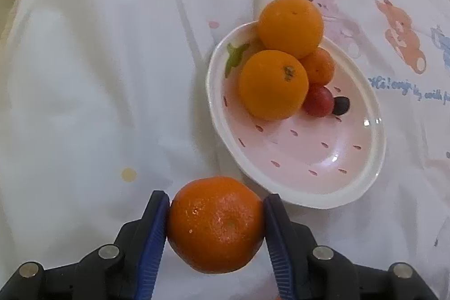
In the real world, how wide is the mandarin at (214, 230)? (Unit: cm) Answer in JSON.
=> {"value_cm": 3.8}
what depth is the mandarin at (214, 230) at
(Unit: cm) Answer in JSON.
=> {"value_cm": 9.8}
